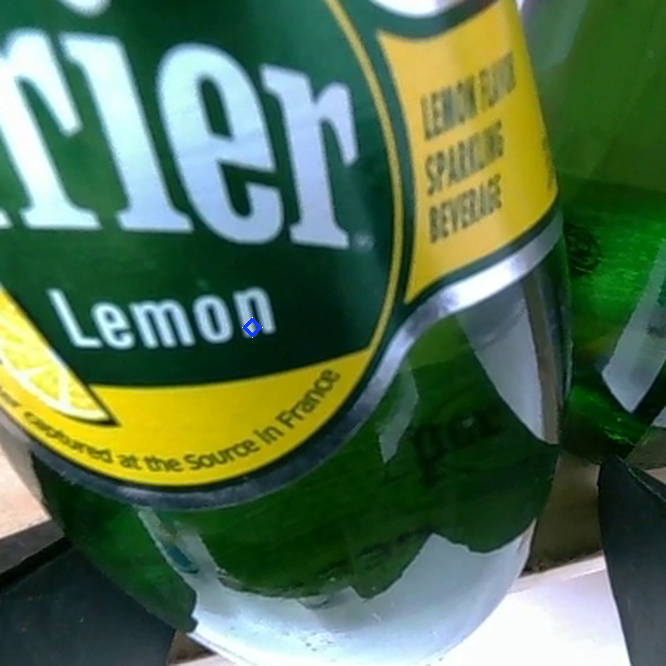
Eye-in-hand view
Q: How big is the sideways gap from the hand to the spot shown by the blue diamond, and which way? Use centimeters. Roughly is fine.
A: 1 cm left.
